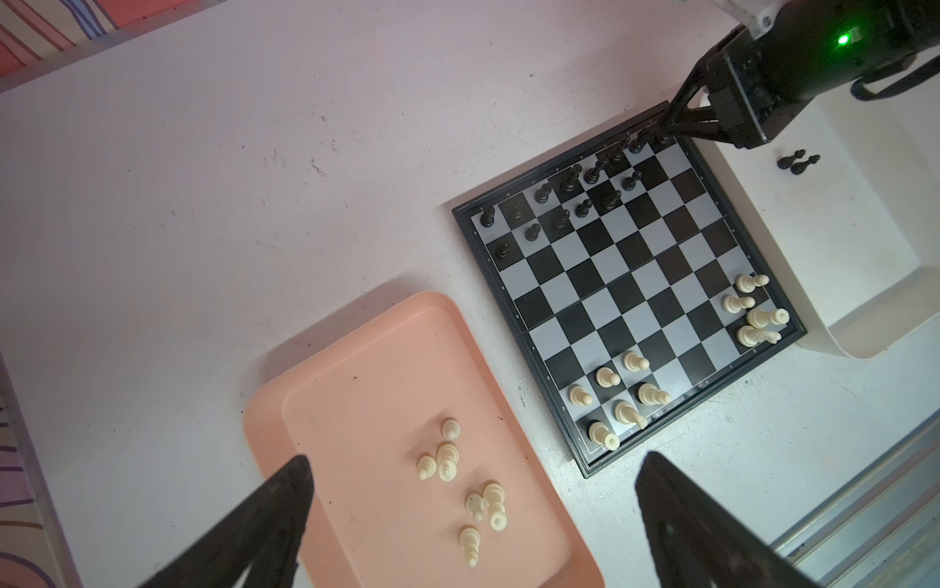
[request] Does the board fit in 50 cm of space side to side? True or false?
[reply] True
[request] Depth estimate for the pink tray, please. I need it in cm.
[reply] 29.3
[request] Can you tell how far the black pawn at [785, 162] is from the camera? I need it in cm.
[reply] 34.7
